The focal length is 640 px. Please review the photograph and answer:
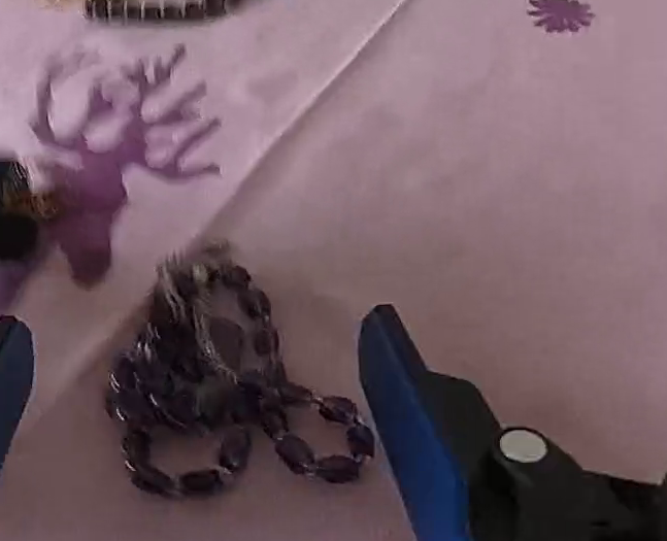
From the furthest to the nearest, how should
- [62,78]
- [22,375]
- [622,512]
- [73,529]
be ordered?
[62,78]
[73,529]
[22,375]
[622,512]

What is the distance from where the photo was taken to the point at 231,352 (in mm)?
144

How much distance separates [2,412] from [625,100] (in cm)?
18.3

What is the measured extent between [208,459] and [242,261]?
5.3 centimetres

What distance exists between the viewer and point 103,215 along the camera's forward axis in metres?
0.179

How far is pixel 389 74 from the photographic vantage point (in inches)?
7.79

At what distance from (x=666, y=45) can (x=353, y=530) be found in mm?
180

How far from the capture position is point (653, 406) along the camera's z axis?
123 millimetres

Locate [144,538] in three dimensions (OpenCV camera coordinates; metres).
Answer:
(-0.037, 0.058, 0.122)

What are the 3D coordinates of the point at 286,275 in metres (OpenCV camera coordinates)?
(-0.012, 0.001, 0.157)

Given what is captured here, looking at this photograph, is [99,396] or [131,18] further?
[131,18]

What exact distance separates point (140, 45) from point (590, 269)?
187 mm

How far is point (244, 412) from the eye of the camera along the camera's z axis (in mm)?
137

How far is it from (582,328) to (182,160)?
12.5 centimetres

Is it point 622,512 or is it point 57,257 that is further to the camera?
point 57,257

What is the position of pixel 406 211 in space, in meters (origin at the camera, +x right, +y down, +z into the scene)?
(0.019, -0.015, 0.164)

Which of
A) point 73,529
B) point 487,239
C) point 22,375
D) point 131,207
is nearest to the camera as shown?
point 22,375

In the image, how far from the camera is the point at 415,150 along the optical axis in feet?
0.579

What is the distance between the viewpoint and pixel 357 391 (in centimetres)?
13.7

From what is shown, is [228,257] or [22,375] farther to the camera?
[228,257]

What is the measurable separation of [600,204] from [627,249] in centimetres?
1.5

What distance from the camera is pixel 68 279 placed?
16.7cm

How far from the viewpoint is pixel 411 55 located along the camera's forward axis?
20.2cm
